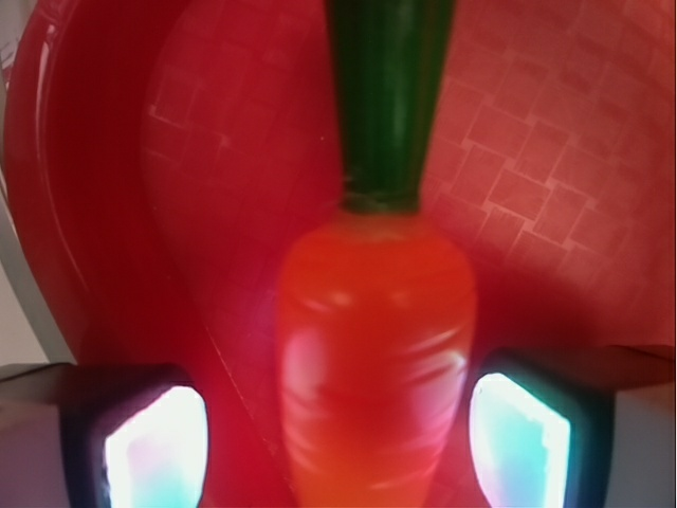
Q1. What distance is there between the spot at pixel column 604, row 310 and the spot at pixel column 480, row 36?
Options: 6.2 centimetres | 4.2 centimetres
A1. 6.2 centimetres

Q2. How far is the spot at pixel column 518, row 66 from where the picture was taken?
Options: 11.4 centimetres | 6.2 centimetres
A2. 6.2 centimetres

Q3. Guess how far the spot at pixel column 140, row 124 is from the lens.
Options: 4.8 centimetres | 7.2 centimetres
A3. 7.2 centimetres

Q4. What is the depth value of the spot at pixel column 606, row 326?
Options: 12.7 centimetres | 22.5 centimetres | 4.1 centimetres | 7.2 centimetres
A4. 7.2 centimetres

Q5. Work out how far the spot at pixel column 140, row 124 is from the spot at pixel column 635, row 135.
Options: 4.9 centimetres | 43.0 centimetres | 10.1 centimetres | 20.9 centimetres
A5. 10.1 centimetres

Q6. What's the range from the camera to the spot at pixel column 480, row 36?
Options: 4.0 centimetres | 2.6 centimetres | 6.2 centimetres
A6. 6.2 centimetres

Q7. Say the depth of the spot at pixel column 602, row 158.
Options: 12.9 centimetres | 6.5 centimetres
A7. 6.5 centimetres

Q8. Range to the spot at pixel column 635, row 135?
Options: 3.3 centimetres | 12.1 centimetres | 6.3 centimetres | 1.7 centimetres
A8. 6.3 centimetres

